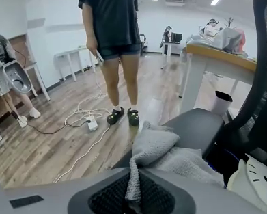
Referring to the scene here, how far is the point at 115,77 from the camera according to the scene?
887 mm

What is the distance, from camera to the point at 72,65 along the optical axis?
272.5 cm

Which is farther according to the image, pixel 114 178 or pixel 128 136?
pixel 128 136

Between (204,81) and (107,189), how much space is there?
2734 mm

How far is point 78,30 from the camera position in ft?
8.334

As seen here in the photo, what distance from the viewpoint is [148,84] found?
1.953 metres

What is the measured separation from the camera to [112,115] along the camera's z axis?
1088 millimetres

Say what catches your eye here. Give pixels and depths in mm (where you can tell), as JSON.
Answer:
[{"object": "white cat-face cushion", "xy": [260, 189]}, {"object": "grey padded armrest", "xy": [198, 122], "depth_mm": 170}, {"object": "crumpled grey cloth", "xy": [157, 145], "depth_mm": 115}]

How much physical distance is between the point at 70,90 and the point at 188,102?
88.13 inches

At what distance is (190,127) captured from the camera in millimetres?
162

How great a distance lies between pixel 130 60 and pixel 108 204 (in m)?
0.841

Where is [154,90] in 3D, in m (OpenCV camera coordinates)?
(0.348, -0.282, 1.733)

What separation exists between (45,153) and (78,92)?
130.1cm

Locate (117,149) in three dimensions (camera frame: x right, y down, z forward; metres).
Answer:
(-0.136, 0.367, 0.830)

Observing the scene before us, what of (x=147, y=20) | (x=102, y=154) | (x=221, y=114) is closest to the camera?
(x=102, y=154)

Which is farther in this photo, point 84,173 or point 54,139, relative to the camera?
point 54,139

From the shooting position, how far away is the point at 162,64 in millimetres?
3458

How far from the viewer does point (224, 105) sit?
37.87 inches
